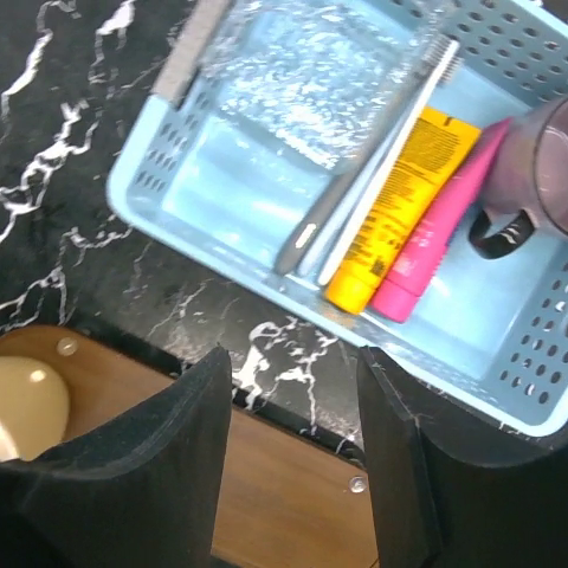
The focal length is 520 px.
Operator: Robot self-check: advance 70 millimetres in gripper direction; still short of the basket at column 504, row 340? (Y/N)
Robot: Y
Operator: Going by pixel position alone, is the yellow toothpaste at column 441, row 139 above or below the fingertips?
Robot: above
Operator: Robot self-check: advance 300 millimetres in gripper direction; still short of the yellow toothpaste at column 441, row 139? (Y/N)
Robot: N
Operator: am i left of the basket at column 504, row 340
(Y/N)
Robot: Y
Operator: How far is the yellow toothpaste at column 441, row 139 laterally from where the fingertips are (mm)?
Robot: 105 to the right
